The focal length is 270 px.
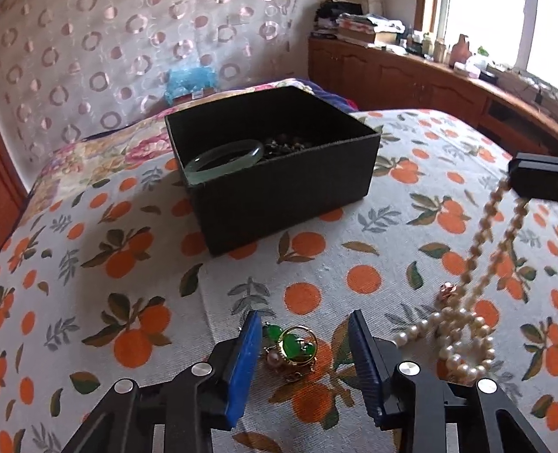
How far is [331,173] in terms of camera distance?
0.549 feet

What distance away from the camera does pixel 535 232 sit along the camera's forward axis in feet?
0.57

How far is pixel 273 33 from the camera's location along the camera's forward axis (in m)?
1.66

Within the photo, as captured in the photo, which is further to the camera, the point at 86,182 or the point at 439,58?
the point at 439,58

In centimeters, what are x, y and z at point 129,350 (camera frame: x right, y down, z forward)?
(-8.8, 6.8, 12.5)

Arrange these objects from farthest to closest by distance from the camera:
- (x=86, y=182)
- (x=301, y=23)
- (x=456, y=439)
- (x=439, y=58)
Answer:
(x=301, y=23) > (x=439, y=58) > (x=86, y=182) > (x=456, y=439)

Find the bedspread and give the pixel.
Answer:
[131,295]

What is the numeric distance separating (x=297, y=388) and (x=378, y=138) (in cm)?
15.9

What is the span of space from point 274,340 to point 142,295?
89 mm

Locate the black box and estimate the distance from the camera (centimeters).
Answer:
[280,168], 14.6 centimeters

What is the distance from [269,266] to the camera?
16.3 centimetres

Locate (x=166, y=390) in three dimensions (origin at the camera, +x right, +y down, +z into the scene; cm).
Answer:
(-3.4, 4.6, 6.3)

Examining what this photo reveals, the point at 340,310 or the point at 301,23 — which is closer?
the point at 340,310

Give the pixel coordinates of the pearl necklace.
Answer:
(471, 262)

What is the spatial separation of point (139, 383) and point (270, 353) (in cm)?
7.6

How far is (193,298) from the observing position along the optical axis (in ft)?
0.49

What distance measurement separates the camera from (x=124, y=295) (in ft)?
0.50

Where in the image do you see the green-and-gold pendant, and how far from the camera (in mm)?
[295,347], 115 mm

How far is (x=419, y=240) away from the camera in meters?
0.17

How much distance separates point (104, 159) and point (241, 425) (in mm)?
1159

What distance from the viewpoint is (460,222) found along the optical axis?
0.602 feet
